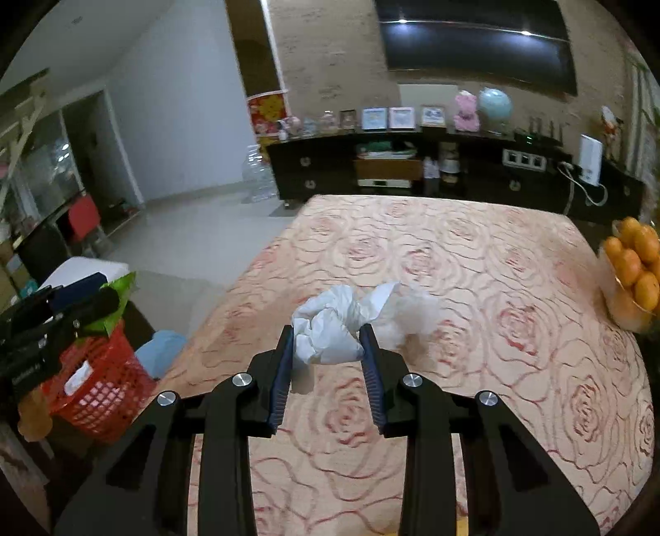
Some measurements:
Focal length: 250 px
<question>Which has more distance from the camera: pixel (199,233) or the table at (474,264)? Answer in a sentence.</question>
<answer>Of the two, the table at (474,264) and pixel (199,233), the farther is pixel (199,233).</answer>
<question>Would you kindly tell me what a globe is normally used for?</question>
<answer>A globe is normally used to show the Earth's land and seas.</answer>
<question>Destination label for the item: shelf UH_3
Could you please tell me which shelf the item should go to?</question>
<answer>Shelf UH_3</answer>
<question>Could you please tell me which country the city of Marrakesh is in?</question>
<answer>Morocco</answer>
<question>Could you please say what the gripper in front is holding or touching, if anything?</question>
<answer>The gripper appears to be holding crumpled white tissue or thin plastic between its fingers.</answer>
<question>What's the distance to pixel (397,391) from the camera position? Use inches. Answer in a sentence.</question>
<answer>The camera is separated from pixel (397,391) by 3 inches.</answer>
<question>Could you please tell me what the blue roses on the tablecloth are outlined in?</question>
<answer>The roses are reddish-pink, not blue.</answer>
